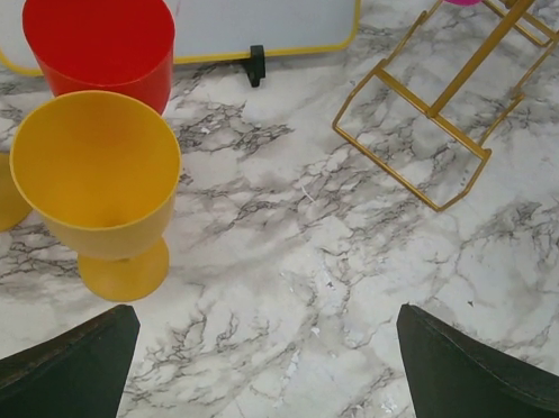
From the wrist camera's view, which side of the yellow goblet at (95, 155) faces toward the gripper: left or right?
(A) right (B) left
A
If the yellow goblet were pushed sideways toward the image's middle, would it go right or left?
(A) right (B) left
A
